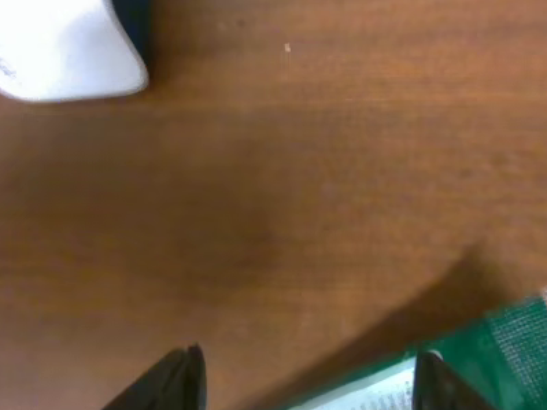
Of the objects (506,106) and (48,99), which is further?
(48,99)

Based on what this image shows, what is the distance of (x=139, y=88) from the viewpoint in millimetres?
240

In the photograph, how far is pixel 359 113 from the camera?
0.21 m

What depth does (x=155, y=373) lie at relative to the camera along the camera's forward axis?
0.262 ft

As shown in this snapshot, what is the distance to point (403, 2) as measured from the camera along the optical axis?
22.0 centimetres

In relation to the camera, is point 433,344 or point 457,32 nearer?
point 433,344

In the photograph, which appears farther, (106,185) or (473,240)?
(106,185)

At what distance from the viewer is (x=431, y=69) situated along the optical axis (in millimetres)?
205

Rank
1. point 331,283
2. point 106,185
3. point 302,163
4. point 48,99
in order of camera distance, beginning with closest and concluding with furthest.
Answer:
point 331,283
point 302,163
point 106,185
point 48,99

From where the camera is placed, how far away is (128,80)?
0.23 metres

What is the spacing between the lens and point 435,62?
20.6 centimetres

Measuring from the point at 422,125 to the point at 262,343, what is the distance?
4.66 inches

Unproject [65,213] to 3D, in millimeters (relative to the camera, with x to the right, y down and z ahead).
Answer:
(-104, 4, 227)

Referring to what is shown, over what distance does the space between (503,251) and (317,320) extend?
3.15 inches

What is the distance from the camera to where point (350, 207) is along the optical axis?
193mm

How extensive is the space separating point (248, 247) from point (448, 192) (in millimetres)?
90

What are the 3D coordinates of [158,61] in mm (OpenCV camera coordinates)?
(-62, -78, 244)

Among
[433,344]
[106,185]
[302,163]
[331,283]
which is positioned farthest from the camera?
[106,185]

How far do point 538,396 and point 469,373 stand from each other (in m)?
0.02

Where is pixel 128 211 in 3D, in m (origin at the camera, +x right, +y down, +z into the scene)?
(-0.070, 0.003, 0.219)

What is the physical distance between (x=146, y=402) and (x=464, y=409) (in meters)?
0.05

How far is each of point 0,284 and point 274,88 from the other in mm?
165

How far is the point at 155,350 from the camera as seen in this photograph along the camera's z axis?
0.19 m
